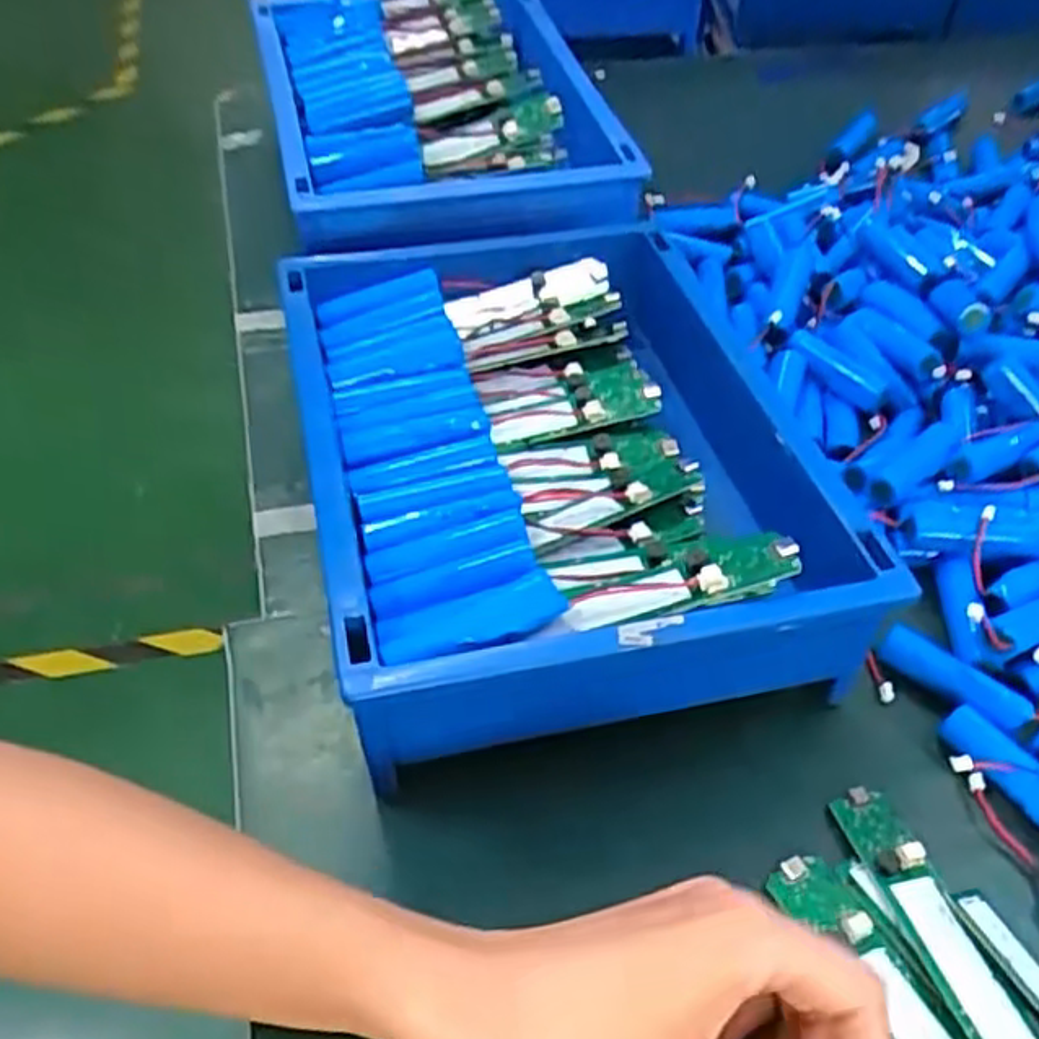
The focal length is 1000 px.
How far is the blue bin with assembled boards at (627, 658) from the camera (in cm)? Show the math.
Edges: (340, 691), (910, 573)
Real span ≈ 27.9 cm
Span in the image = sqrt((910 - 340)^2 + (691 - 573)^2) = 582 px
Depth = focal length * real span / span in the image = 1000 * 27.9 / 582 = 47.9 cm
